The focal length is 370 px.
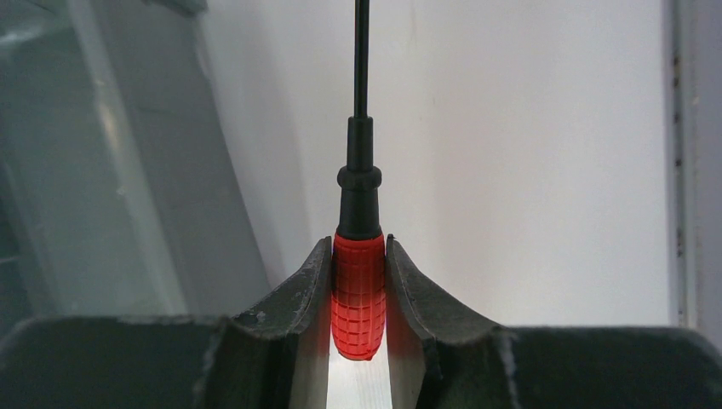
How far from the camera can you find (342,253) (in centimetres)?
13.3

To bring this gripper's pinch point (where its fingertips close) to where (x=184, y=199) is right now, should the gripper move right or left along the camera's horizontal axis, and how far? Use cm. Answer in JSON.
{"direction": "left", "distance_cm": 12.5}

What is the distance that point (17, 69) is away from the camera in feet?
1.242

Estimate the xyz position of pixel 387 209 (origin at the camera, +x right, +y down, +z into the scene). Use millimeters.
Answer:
(24, 4, 368)

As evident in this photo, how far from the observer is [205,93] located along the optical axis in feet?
1.141

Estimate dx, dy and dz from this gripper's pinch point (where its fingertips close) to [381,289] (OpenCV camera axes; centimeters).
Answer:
(0.8, 1.5, -1.1)

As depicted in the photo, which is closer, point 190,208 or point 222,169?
point 190,208

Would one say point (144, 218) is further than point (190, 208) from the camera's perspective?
No

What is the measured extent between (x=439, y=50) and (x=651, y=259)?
0.288m

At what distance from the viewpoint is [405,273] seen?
0.104 metres

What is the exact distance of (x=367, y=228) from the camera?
5.16 inches

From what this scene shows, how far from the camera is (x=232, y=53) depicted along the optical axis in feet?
1.188

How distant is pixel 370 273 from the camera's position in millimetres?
135

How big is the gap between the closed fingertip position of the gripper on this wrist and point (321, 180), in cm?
22.8

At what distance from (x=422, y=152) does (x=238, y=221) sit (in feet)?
0.619

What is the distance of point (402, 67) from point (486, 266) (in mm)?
211

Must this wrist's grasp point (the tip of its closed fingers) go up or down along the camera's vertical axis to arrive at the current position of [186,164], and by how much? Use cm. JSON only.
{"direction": "up", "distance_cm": 4.8}

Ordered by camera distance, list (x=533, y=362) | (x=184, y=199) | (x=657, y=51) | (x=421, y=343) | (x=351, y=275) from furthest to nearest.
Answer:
1. (x=657, y=51)
2. (x=184, y=199)
3. (x=351, y=275)
4. (x=421, y=343)
5. (x=533, y=362)

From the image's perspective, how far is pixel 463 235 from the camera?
36.5cm

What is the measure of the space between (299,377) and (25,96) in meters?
0.489

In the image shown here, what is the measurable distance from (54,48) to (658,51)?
58.9 cm

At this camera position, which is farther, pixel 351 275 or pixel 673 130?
pixel 673 130

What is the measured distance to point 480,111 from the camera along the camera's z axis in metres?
0.350

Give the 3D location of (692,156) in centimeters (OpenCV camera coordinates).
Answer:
(32.9, -4.8, 36.3)

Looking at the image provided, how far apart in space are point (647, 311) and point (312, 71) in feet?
1.337

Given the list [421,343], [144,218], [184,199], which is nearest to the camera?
[421,343]

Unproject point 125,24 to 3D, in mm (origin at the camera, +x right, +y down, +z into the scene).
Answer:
(-155, -117, 236)
